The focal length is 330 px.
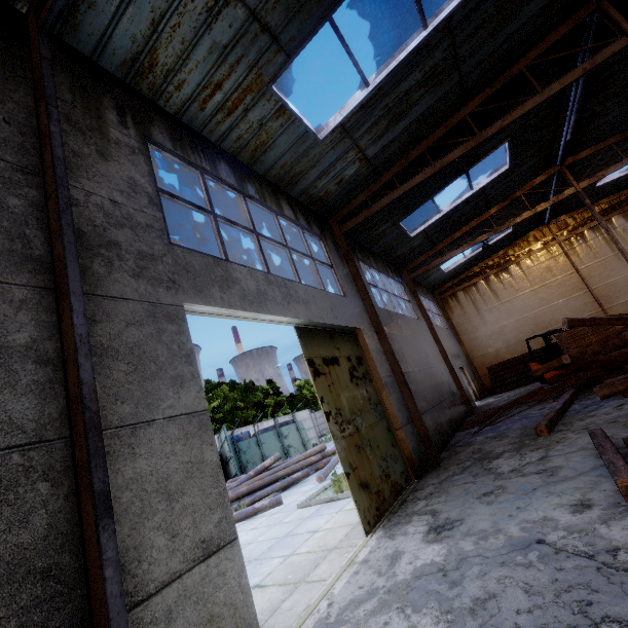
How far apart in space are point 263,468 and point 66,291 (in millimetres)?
14026

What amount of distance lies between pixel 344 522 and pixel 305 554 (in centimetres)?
127

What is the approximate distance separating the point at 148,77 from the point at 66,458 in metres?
5.80

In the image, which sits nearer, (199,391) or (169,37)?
(199,391)

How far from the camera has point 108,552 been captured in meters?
2.25

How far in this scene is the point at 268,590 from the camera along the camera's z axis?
5.06 metres

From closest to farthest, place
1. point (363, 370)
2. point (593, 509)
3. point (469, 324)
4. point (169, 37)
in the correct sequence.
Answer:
1. point (593, 509)
2. point (169, 37)
3. point (363, 370)
4. point (469, 324)

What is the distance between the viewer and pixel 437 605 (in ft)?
10.5

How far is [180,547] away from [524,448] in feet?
24.0

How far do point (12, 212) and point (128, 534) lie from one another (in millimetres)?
3013

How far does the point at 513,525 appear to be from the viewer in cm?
418

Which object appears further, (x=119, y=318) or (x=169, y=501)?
(x=119, y=318)

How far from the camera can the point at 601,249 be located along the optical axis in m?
19.9

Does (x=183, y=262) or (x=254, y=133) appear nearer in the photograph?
(x=183, y=262)

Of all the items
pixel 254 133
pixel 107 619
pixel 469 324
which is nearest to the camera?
pixel 107 619

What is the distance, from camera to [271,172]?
8172 millimetres

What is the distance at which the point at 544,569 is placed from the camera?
3.17 meters

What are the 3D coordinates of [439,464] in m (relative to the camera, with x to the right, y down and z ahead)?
(3.15, 3.77, 8.26)

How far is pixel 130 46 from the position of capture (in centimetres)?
493

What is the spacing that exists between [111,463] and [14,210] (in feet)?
8.10

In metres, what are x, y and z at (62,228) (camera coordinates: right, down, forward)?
(-2.34, -0.79, 3.04)

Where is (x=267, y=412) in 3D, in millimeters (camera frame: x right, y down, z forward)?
(-4812, 10308, 34177)

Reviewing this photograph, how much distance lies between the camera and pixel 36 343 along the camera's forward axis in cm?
268
